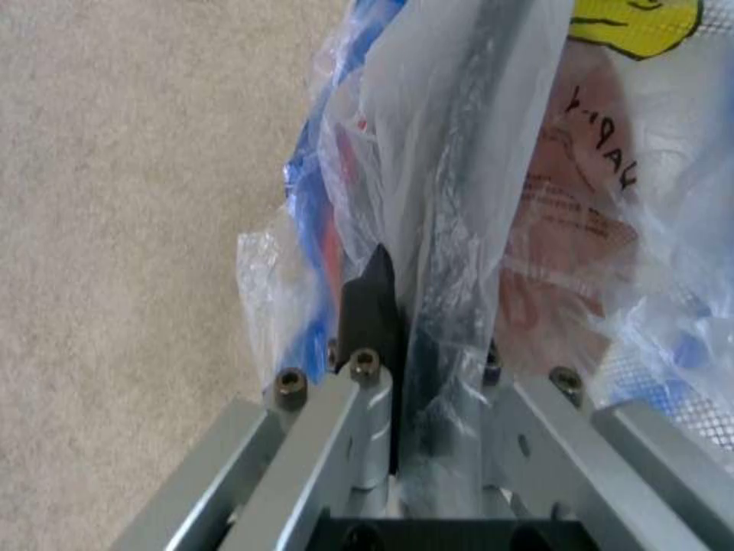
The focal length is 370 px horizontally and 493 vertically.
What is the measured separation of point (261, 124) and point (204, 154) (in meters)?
0.062

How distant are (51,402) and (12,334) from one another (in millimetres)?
56

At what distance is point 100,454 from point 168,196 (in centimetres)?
19.7

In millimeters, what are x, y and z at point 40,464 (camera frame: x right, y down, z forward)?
(-300, 132, 337)

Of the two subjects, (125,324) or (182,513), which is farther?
(125,324)

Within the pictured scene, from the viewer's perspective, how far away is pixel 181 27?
357mm

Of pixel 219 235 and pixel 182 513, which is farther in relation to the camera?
pixel 219 235

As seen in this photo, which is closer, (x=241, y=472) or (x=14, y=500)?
(x=241, y=472)

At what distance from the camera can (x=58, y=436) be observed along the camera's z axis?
1.118ft

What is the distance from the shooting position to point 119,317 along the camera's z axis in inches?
13.91

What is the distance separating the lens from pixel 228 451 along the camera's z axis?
7.2 centimetres

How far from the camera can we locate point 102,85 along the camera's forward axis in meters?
0.340

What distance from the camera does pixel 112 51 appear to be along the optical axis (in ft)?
1.119

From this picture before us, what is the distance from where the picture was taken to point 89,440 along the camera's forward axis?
1.144ft

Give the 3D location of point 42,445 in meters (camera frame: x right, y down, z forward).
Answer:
(-0.298, 0.119, 0.337)

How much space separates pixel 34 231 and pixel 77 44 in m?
0.132

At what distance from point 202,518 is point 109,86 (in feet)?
1.265

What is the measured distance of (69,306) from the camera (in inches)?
13.37

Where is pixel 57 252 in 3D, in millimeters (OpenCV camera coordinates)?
(-283, -14, 335)

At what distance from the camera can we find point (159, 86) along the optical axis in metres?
0.354

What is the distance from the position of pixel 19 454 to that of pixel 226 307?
0.201m
